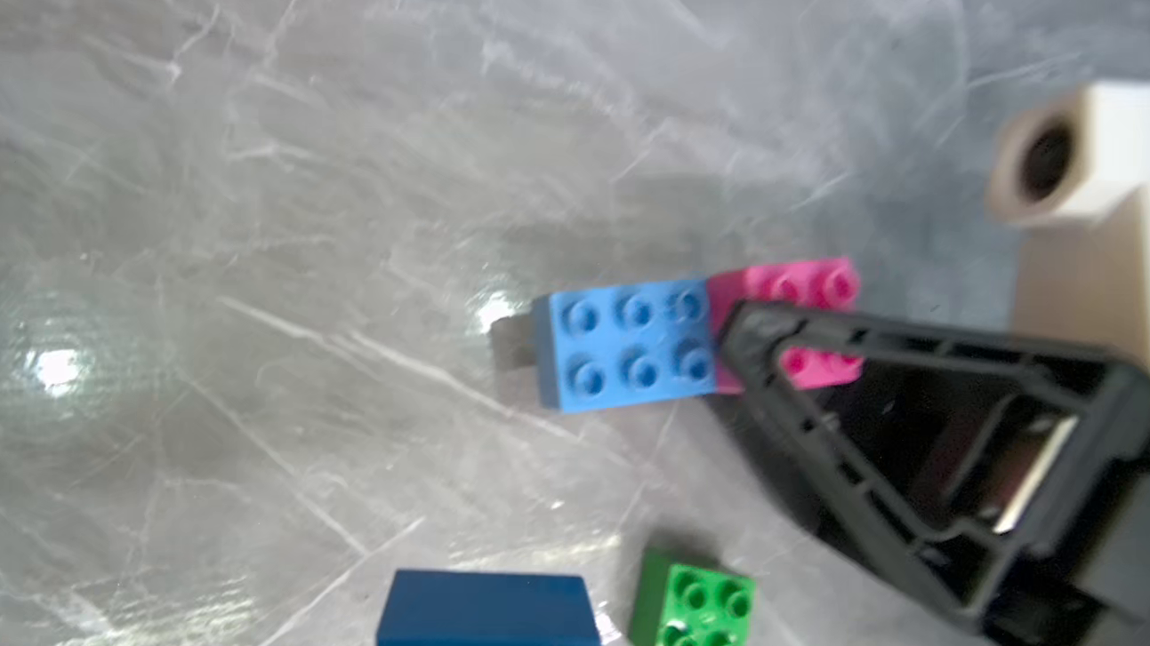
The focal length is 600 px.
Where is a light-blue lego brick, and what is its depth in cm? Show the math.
Pixel: (623, 339)
Edges: (618, 287), (631, 403)
Size in pixels = sqrt((631 - 618)^2 + (403 - 287)^2) = 117 px
Physical size: about 3.2 cm
Depth = focal length * physical size / size in pixels = 600 * 3.2 / 117 = 16.4 cm
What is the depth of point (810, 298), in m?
0.161
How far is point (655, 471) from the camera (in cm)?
21.3
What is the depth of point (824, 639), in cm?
22.6
